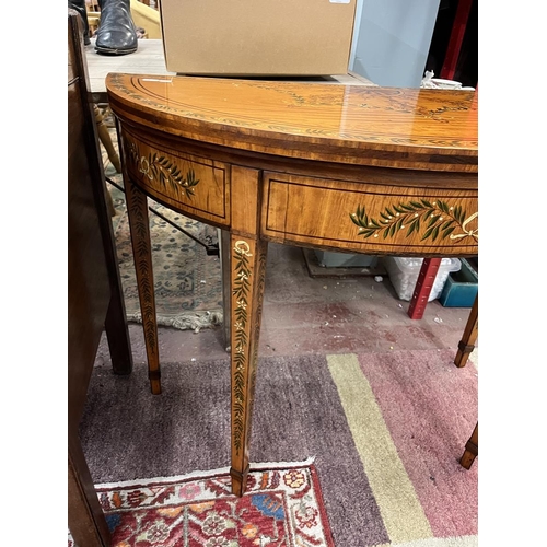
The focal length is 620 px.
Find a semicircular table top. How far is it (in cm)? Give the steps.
Location: (310, 119)
Edge pixels: (109, 96), (477, 136)
Size in the image = sqrt((477 - 109)**2 + (136 - 96)**2) = 370 px
Physical size ~ 67.0 cm
Distance = focal length * physical size / size in the image = 620 * 67.0 / 370 = 112.3 cm
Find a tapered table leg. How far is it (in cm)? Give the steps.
Location: (245, 346)
Edge pixels: (239, 495), (249, 239)
Size in the image = sqrt((249 - 239)**2 + (495 - 239)**2) = 256 px
Physical size ~ 53.0 cm
Distance = focal length * physical size / size in the image = 620 * 53.0 / 256 = 128.4 cm
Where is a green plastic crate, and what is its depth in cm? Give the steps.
Location: (461, 288)
Edge pixels: (450, 306), (470, 265)
Size in the image = sqrt((470 - 450)**2 + (306 - 265)**2) = 46 px
Physical size ~ 17.9 cm
Distance = focal length * physical size / size in the image = 620 * 17.9 / 46 = 241.3 cm
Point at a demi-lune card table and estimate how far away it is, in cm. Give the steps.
Location: (293, 185)
Edge pixels: (129, 211), (477, 155)
Size in the image = sqrt((477 - 129)**2 + (211 - 155)**2) = 352 px
Physical size ~ 62.6 cm
Distance = focal length * physical size / size in the image = 620 * 62.6 / 352 = 110.3 cm
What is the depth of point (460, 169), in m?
1.022
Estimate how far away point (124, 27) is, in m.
1.854
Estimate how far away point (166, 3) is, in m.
1.367
